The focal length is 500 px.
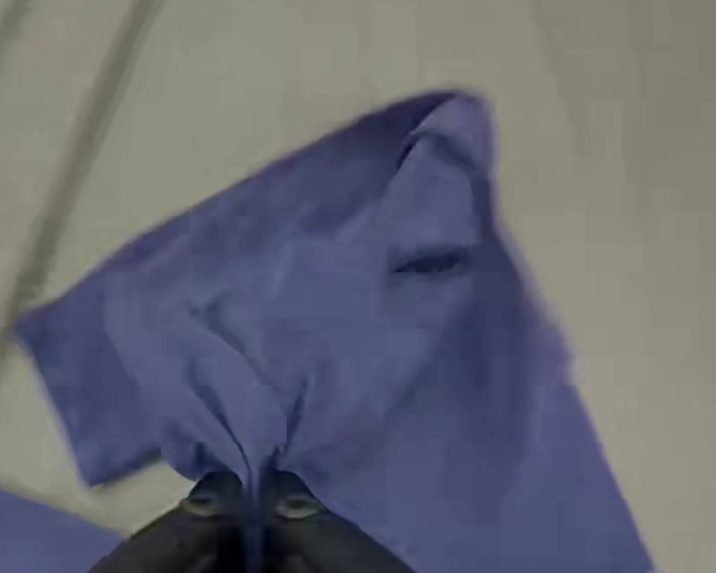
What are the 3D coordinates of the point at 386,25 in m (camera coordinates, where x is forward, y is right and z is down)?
(0.283, 0.023, -0.158)

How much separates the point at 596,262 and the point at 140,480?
241 mm

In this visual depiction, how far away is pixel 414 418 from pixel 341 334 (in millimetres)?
48

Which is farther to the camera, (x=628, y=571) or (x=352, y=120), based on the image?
(x=352, y=120)

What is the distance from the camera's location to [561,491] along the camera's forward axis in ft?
0.673

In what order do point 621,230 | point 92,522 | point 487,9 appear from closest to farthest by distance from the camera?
point 92,522 < point 621,230 < point 487,9

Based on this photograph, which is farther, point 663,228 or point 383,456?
point 663,228

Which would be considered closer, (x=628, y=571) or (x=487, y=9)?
(x=628, y=571)

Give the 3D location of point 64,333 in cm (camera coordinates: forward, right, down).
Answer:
(20.5, -13.5, 2.3)

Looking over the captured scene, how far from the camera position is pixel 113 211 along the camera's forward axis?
8.93 inches

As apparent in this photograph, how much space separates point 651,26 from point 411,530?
1.244 feet

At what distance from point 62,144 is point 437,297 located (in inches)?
8.43

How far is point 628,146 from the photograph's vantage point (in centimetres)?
27.3

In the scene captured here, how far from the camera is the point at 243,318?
0.216 meters

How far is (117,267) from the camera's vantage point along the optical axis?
0.714 ft

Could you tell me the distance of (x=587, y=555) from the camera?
0.638 feet

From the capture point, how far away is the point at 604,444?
0.707ft

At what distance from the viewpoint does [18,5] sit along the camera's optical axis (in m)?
0.272

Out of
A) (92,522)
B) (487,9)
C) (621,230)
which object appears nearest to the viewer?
(92,522)

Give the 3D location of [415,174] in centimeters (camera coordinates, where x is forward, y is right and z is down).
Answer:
(24.0, 2.9, -5.3)

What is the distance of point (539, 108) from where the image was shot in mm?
273

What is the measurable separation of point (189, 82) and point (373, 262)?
146 mm

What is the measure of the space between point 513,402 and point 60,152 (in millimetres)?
263
